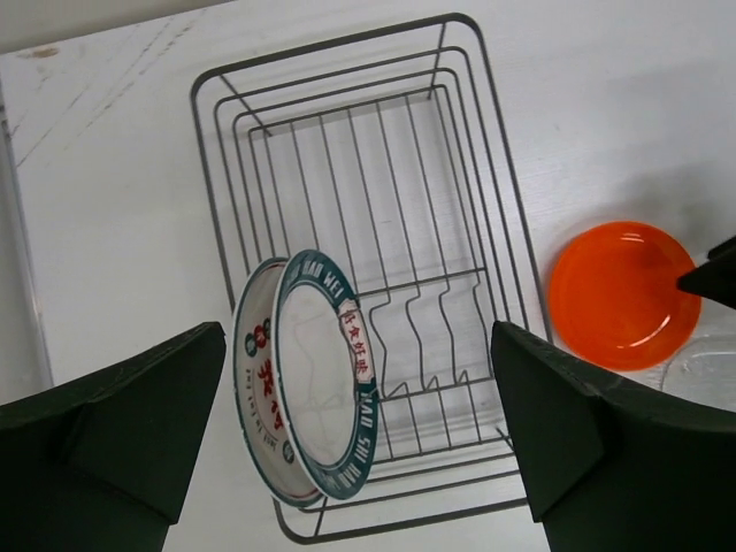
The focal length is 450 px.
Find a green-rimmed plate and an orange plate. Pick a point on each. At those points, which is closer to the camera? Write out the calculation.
Green-rimmed plate: at (323, 359), depth ≈ 40.5 cm
Orange plate: at (619, 311), depth ≈ 46.2 cm
Comparison: 40.5 < 46.2
Closer: green-rimmed plate
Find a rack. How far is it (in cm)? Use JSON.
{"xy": [357, 146], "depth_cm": 48.0}
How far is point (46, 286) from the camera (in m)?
0.493
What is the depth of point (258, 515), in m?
0.480
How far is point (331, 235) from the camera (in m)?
0.479
